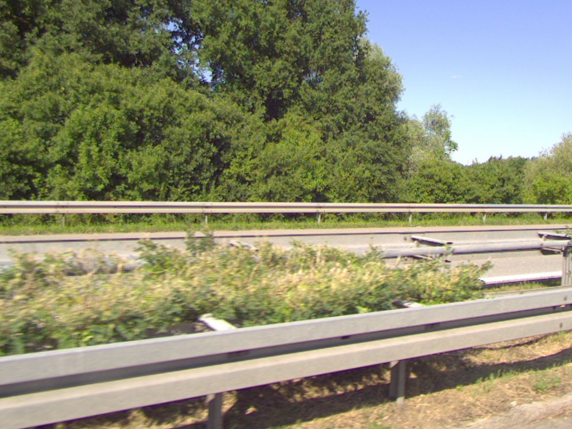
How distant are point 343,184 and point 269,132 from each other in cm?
360

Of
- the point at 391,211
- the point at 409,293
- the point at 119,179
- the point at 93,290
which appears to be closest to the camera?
the point at 93,290

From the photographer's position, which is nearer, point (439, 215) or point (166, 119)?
point (166, 119)

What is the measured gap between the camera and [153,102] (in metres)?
18.3

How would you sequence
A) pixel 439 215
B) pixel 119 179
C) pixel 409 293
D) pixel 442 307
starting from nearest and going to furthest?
pixel 442 307 → pixel 409 293 → pixel 119 179 → pixel 439 215

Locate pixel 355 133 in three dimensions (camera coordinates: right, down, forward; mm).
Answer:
(2858, -3221, 22564)

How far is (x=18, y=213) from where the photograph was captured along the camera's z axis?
15.6 metres

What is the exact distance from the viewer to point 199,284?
3295mm

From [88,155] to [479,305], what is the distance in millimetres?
15367

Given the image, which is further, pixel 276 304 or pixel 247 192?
pixel 247 192

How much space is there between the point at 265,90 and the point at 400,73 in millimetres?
13772

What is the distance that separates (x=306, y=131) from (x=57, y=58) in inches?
369

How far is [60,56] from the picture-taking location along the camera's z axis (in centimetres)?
1830

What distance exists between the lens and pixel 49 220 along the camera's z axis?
16.8 meters

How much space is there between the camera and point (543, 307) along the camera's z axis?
401 cm

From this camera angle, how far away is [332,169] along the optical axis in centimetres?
2050

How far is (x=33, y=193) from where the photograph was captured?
627 inches

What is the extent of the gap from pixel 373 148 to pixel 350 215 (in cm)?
300

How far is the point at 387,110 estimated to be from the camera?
99.2ft

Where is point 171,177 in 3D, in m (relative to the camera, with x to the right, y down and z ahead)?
(-3.88, -1.21, 18.78)

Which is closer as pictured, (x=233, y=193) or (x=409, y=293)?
(x=409, y=293)

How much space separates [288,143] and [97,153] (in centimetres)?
668

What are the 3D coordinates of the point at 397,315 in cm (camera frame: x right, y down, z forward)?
(65, 57, 324)
